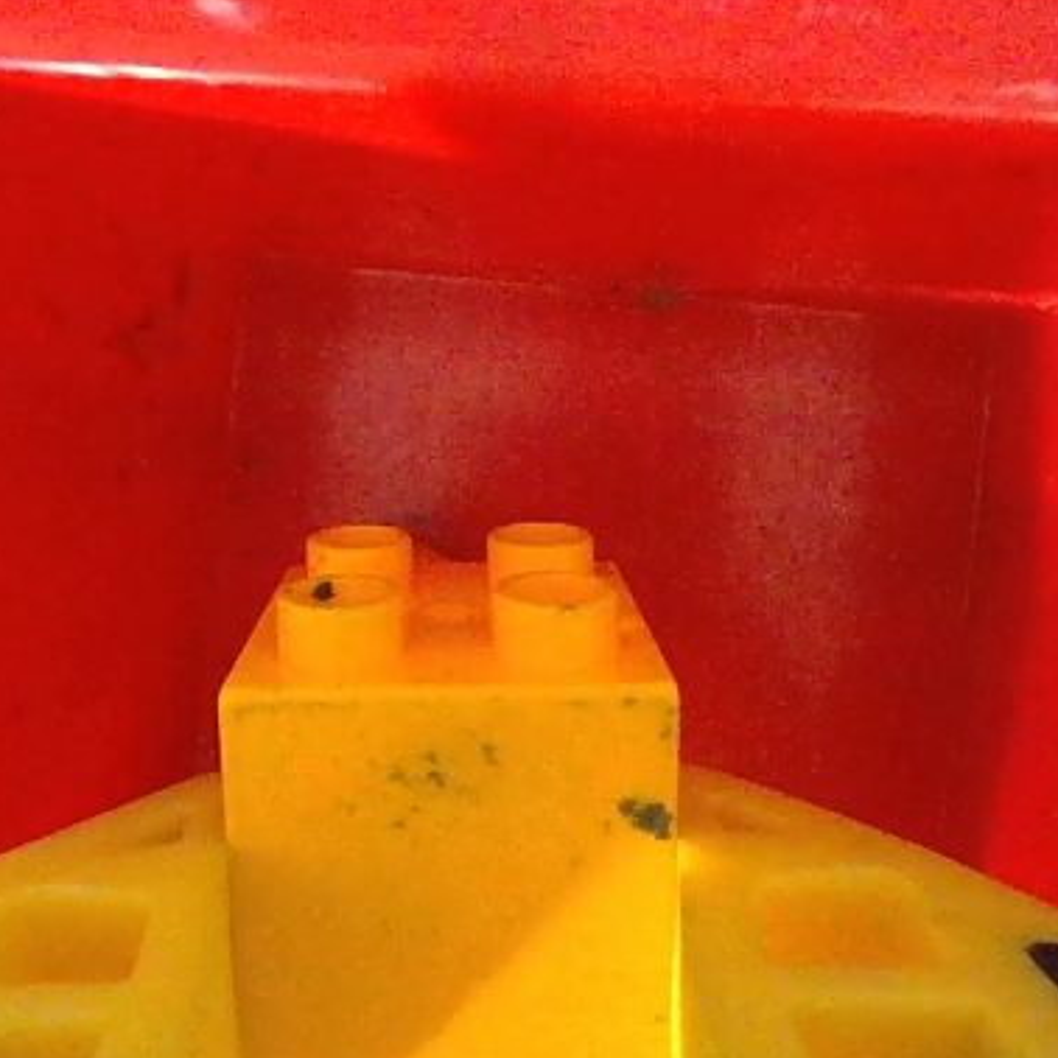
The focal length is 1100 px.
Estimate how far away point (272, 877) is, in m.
0.073
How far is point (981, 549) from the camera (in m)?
0.129
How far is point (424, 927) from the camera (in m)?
0.073
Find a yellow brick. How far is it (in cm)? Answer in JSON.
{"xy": [452, 737], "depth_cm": 7.1}
